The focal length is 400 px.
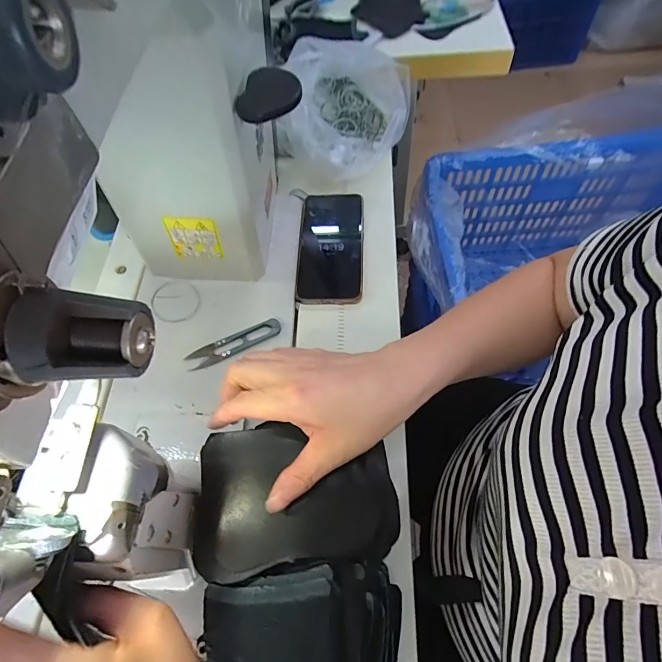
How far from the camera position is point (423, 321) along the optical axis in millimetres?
999

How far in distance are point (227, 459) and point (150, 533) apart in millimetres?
90

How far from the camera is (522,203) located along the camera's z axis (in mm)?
914

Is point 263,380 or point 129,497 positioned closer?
point 129,497

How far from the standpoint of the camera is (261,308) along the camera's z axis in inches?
17.81

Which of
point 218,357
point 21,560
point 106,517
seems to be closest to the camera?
point 21,560

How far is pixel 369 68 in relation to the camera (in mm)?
534

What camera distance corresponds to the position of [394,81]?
0.54 m

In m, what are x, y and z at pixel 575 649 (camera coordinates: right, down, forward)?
(0.108, 0.141, 0.177)

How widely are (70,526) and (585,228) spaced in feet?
3.91

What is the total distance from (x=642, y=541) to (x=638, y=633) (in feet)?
0.12

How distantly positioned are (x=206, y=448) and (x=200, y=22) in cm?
28.5

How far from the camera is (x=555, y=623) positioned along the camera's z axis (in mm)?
188

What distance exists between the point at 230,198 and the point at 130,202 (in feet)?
0.31

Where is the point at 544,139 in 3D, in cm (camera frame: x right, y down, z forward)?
(42.2, -37.8, 79.0)

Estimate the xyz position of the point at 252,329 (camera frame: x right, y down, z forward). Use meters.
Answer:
(-0.085, -0.002, 0.430)

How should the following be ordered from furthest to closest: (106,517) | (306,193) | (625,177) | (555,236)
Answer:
(555,236) > (625,177) > (306,193) > (106,517)

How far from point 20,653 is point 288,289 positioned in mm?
357

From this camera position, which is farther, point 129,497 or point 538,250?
point 538,250

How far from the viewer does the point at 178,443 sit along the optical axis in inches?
14.75

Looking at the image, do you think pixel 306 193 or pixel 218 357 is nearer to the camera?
pixel 218 357

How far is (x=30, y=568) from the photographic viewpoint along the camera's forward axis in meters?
0.16

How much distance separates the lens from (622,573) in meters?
0.17
